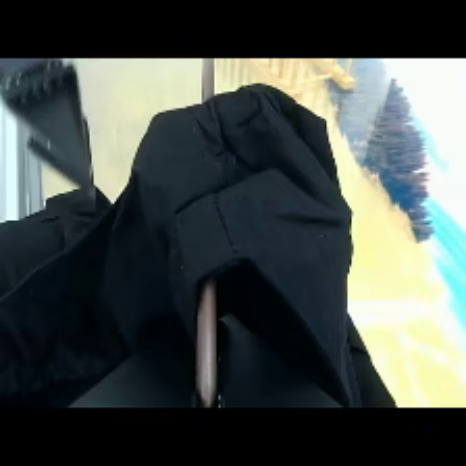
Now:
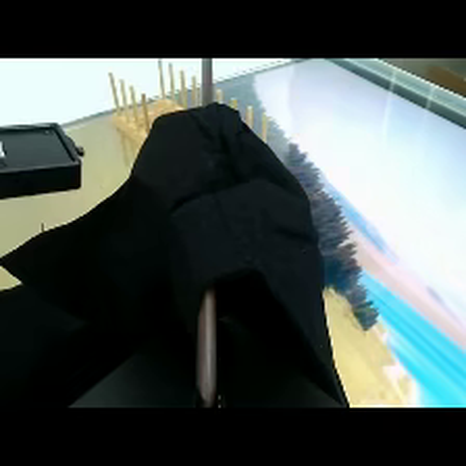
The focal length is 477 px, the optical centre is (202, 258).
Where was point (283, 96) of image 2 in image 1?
out of view
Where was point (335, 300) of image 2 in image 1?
[398, 215]
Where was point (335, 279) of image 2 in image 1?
[402, 199]
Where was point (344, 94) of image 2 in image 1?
out of view
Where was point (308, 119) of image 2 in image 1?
out of view
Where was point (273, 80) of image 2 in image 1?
out of view
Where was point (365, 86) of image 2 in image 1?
out of view
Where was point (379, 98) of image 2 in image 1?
out of view
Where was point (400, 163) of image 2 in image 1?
out of view
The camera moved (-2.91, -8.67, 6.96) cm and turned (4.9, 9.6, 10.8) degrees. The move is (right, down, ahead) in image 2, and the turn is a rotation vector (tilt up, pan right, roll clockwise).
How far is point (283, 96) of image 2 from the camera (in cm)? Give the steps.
In image 1: out of view, so can't triangulate
Depth by eye ≈ 99.8 cm
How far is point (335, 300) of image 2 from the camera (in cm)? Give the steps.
In image 1: (398, 215)
Lens distortion: small
Without the rotation = (398, 215) rotated by (-4.9, -9.6, -10.8) degrees = (302, 230)
Parallax in y = 230 − 300 = -70 px
Pixels from centre = 230 − 258 = -28 px
Depth = (focal length × move down − pixels from centre × move ahead) ÷ parallax = (477 × (-8.67) − (-28) × 6.96) ÷ (-70) = (-4135.59 − (-194.88)) ÷ (-70) = -3940.71 ÷ (-70) = 56.3 cm
